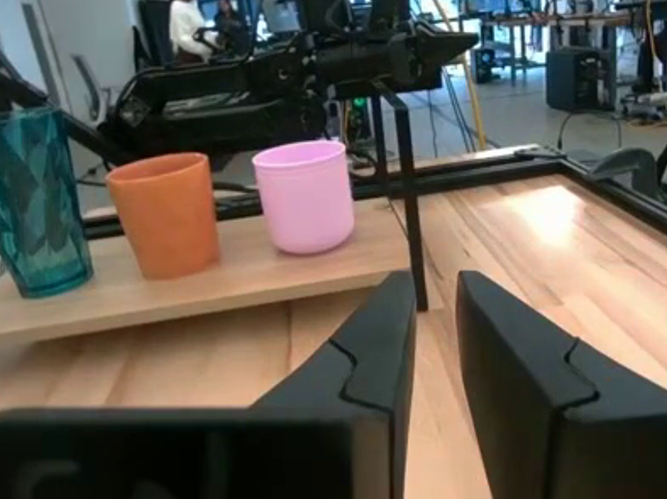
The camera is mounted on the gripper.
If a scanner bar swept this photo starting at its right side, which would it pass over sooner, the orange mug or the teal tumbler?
The orange mug.

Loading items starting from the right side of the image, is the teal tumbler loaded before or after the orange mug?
After.

